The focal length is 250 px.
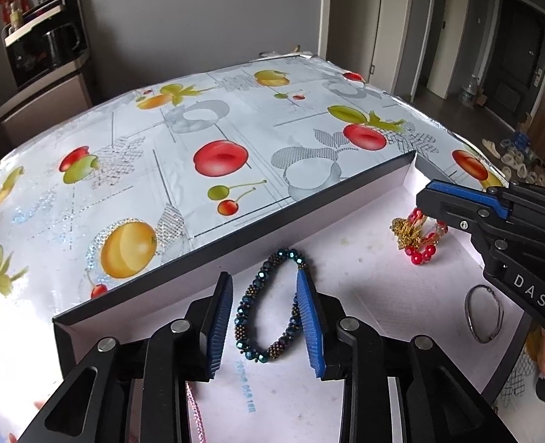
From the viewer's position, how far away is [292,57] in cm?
46.1

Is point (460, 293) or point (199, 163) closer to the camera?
point (460, 293)

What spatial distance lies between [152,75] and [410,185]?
1.237 meters

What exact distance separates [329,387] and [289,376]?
2.3 centimetres

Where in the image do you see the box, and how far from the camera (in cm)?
[225,244], 13.4 cm

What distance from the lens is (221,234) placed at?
0.182m

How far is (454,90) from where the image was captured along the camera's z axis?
7.405ft

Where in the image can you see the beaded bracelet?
(266, 310)

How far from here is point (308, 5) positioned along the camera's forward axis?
1.021 meters

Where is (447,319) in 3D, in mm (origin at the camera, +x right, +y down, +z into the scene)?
(122, 68, 133)

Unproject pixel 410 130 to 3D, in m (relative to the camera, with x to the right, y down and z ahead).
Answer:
(0.186, -0.121, 0.284)

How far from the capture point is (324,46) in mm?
1269

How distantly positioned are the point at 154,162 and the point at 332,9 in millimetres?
2049

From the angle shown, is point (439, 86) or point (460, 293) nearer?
point (460, 293)

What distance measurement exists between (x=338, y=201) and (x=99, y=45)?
124.7cm

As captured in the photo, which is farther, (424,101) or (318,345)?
(424,101)

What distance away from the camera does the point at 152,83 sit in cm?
99.1

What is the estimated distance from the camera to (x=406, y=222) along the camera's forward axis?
0.578 ft

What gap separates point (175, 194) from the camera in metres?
0.206
